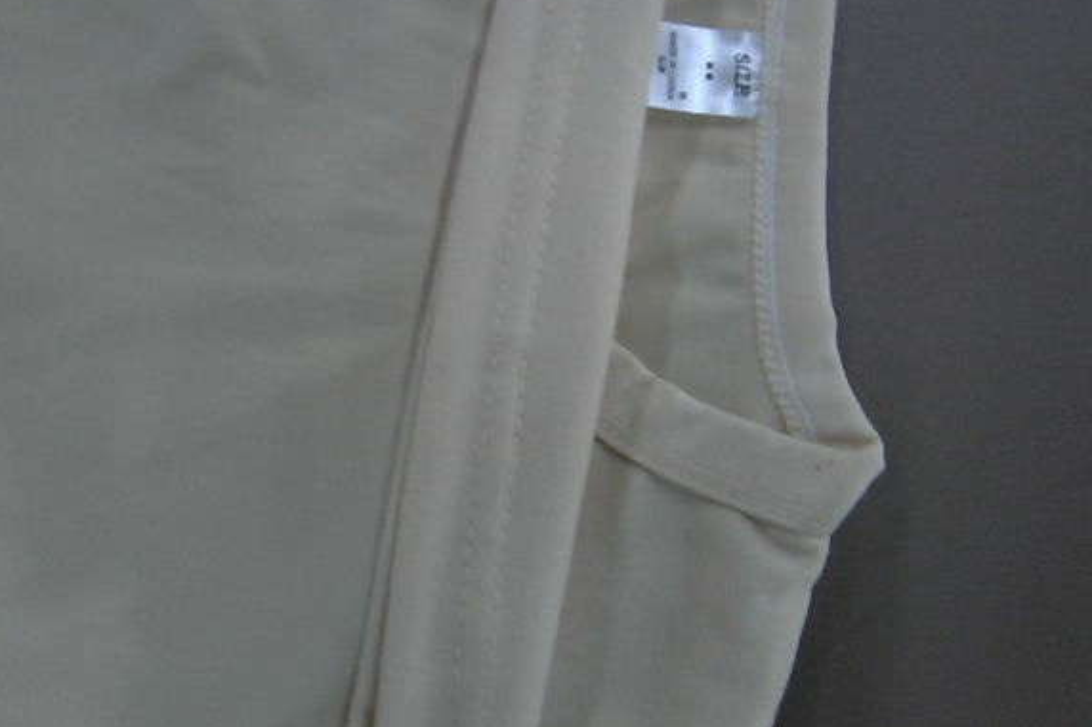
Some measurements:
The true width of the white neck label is 2.3 centimetres.
